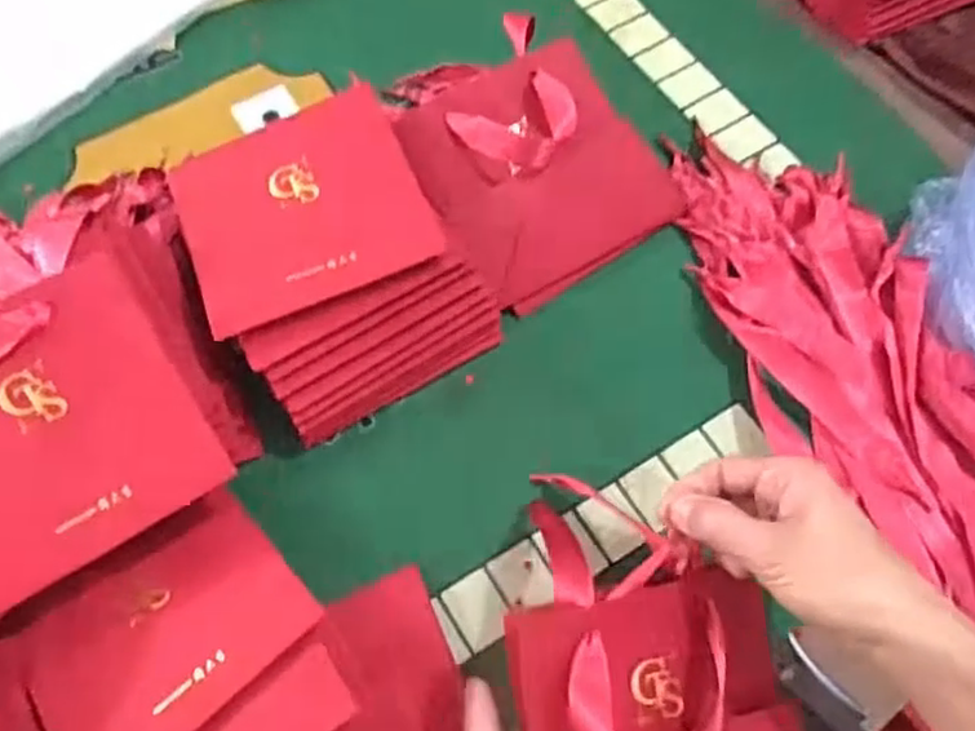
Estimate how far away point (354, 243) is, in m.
0.492
